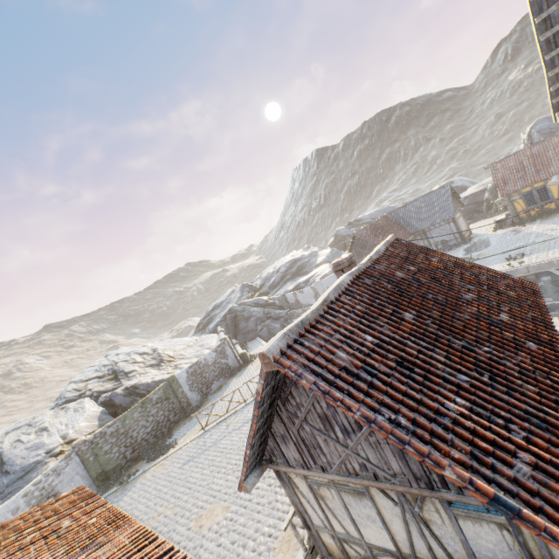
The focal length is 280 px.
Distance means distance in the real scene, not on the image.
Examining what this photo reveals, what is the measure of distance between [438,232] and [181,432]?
98.0 feet

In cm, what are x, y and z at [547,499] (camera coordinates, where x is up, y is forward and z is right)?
(-237, 301, 288)

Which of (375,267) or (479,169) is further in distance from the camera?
(479,169)

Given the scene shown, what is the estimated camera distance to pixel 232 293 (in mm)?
44594

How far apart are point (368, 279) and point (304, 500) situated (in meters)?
5.51

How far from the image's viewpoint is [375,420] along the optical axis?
349 centimetres

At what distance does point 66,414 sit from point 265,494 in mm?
17734

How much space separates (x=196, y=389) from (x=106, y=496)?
812cm

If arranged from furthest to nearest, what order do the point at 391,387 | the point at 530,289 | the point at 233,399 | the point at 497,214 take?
the point at 497,214
the point at 233,399
the point at 530,289
the point at 391,387

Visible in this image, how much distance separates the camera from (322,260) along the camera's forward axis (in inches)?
1727

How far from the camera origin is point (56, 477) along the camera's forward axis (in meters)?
15.2

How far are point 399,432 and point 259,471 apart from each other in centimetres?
446

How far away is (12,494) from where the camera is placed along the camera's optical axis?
47.9 feet

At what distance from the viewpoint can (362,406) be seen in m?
3.69

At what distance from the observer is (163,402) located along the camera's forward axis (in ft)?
66.8

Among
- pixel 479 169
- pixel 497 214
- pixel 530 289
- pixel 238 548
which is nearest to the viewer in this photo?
pixel 530 289

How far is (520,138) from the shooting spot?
6241cm

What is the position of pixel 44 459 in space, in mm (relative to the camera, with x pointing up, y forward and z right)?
(-10365, 16062, -13477)

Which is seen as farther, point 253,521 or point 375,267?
point 253,521

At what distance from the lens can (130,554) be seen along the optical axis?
5.66 metres

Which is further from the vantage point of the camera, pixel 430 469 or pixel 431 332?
pixel 431 332

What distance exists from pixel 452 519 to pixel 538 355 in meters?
3.31

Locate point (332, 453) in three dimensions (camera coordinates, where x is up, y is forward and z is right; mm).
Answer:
(-3198, 5129, 970)
